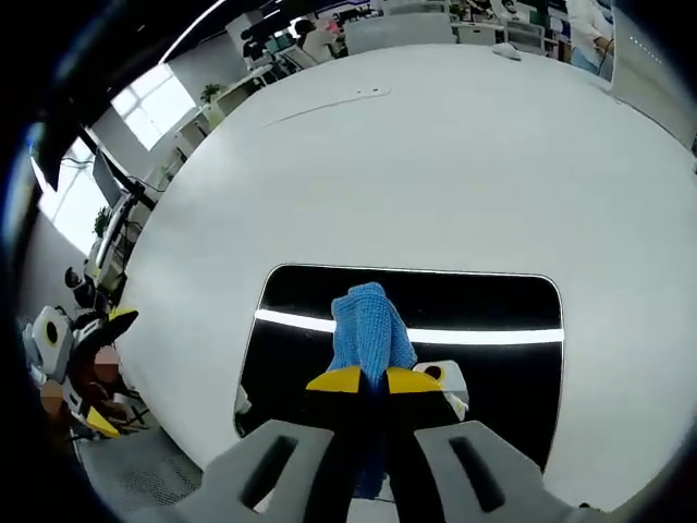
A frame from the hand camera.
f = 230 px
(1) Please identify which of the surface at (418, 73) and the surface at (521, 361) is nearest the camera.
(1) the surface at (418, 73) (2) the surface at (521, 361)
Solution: 2
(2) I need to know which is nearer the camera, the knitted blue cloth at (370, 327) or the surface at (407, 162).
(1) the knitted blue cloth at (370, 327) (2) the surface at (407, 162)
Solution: 1
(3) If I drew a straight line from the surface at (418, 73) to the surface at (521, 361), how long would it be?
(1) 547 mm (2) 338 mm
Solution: 1
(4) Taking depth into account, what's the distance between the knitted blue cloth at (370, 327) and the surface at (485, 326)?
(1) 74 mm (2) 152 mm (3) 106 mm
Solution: 1
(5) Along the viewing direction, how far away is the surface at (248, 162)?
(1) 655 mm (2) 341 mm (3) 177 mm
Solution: 2
